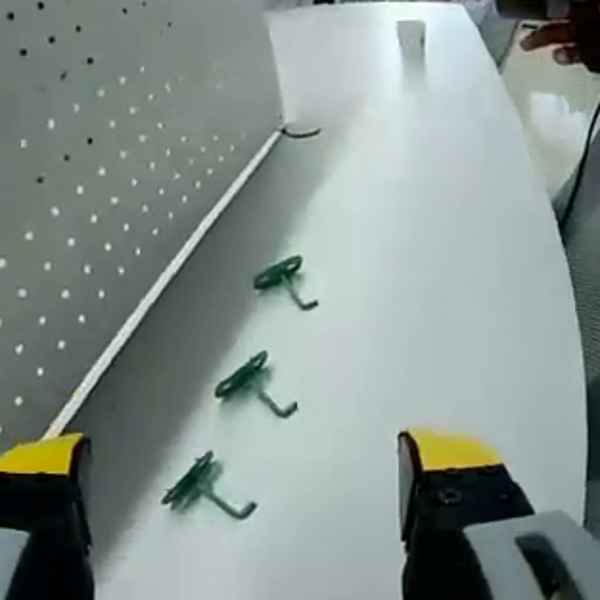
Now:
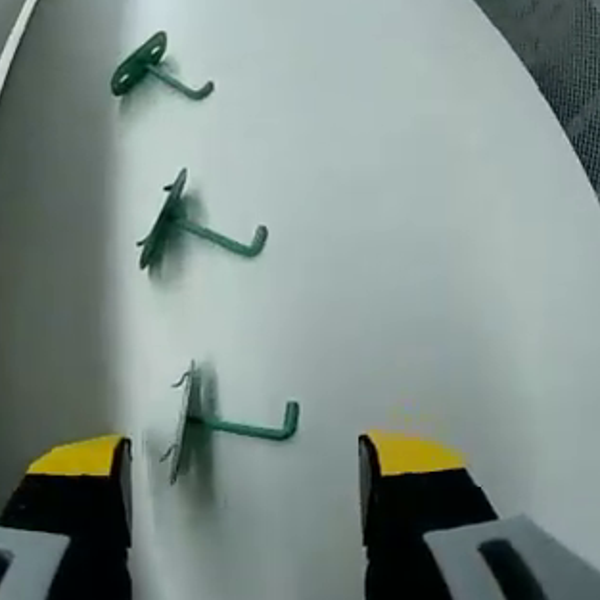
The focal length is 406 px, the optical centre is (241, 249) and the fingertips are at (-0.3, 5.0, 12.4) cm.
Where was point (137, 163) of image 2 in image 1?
[242, 347]
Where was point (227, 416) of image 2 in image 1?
[215, 491]
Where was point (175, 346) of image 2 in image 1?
[212, 445]
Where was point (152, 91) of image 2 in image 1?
[280, 294]
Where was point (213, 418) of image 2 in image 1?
[206, 487]
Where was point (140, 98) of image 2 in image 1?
[271, 297]
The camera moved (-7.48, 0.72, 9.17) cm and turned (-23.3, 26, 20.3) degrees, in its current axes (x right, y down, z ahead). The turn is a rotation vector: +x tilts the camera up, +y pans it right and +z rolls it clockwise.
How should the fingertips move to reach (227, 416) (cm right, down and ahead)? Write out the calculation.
Match in image 1: (215, 491)
Lens distortion: too large to triangulate
Estimated depth ≈ 14.1 cm
Right of the camera ≈ -0.5 cm
Down from the camera ≈ 6.2 cm
From the fingertips = (right, down, depth) − fingertips = (-0.5, 6.2, 14.1) − (-0.3, 5.0, 12.4) = (-0.2, 1.2, 1.7) cm
Between the fingers? no
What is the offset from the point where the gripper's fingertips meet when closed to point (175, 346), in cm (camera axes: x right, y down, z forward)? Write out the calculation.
Match in image 1: (212, 445)
Lens distortion: too large to triangulate
Estimated depth ≈ 15.2 cm
Right of the camera = (x − centre x) × depth ÷ focal length = (175 − 241) × 15.2 ÷ 406 = -2.5 cm
Down from the camera = (y − centre y) × depth ÷ focal length = (346 − 249) × 15.2 ÷ 406 = 3.6 cm
From the fingertips = (right, down, depth) − fingertips = (-2.5, 3.6, 15.2) − (-0.3, 5.0, 12.4) = (-2.2, -1.4, 2.8) cm
Between the fingers? no
